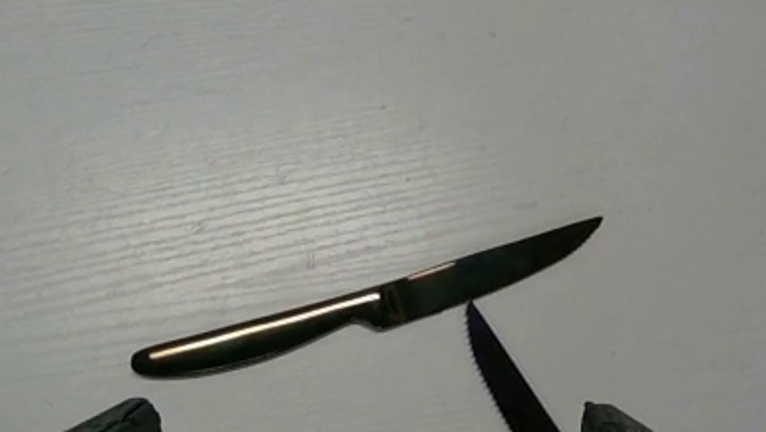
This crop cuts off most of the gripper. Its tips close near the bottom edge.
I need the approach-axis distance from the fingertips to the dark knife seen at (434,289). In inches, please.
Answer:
6.0 inches.
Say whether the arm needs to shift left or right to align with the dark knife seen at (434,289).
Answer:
Should be right.
